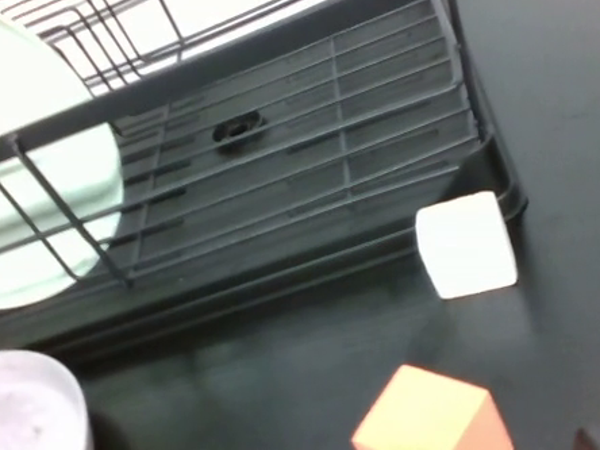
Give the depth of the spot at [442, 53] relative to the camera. 53.9 centimeters
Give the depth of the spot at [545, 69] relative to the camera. 49.1 centimeters
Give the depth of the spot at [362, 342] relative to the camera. 37.8 centimeters
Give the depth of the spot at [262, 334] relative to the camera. 40.5 centimeters
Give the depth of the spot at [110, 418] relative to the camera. 39.8 centimeters
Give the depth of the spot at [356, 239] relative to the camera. 42.4 centimeters
